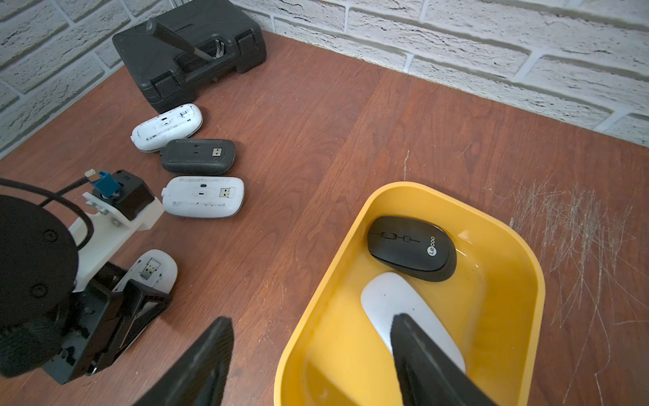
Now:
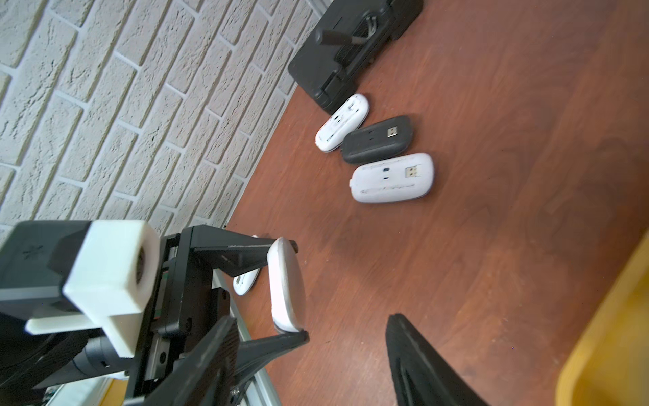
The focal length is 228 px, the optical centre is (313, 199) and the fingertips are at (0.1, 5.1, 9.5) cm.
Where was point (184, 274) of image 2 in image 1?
out of view
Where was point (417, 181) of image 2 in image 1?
[229, 202]
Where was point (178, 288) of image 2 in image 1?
out of view
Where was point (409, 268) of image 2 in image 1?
[206, 283]
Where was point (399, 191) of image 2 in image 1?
[211, 208]
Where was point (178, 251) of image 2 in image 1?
out of view
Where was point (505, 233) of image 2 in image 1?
[283, 252]
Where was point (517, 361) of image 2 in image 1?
[271, 354]
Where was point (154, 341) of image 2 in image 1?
out of view
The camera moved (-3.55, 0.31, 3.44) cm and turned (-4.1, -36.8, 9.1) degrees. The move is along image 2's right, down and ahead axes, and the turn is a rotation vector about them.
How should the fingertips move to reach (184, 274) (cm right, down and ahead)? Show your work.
Match in image 1: out of view, so can't triangulate
Estimated depth ≈ 16.8 cm
Right of the camera ≈ -9.5 cm
Down from the camera ≈ 5.2 cm
From the fingertips = (right, down, depth) − fingertips = (-9.5, 5.2, 16.8) − (0.1, 5.1, 9.5) = (-9.6, 0.1, 7.3) cm
If I closed now, would that point be between the fingertips? no
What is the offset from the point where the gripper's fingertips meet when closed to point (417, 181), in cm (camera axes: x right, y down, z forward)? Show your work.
Match in image 1: (229, 202)
Lens distortion: small
With the camera's turn undone = (229, 202) rotated by (4.1, 36.8, -9.1) degrees = (380, 186)
Parallax in x = 380 − 417 = -37 px
Pixels from centre = 380 − 313 = 67 px
Depth = (focal length × move right − pixels from centre × move ahead) / parallax = (228 × (-3.55) − 67 × 3.44) / (-37) = (-809.4 − 230.48) / (-37) = -1039.88 / (-37) = 28.1 cm
Right of the camera ≈ 13.0 cm
Down from the camera ≈ -2.1 cm
From the fingertips = (right, down, depth) − fingertips = (13.0, -2.1, 28.1) − (0.1, 5.1, 9.5) = (12.9, -7.2, 18.6) cm
If I closed now, would that point be between the fingertips? no
